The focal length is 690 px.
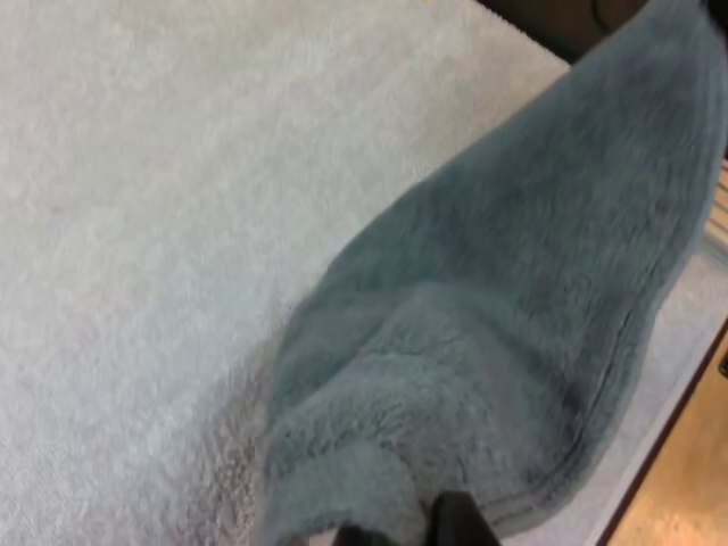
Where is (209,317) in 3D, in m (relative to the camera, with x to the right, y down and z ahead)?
(-0.096, 0.019, 0.399)

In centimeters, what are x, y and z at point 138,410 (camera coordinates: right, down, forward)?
(-12.8, 6.7, 37.4)

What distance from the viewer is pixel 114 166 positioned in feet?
1.37

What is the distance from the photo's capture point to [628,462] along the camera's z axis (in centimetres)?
43.3

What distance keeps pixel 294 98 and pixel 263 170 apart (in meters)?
0.06

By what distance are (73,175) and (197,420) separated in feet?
0.54

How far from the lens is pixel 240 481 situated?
1.219 ft

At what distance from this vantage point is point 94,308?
386 millimetres

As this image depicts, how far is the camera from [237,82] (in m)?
0.46

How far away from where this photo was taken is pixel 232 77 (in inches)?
18.12

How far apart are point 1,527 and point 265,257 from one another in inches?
7.69

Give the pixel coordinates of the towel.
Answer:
(511, 329)

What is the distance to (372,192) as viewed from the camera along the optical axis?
454mm

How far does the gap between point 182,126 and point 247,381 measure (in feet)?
0.55

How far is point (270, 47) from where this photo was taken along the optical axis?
18.72 inches
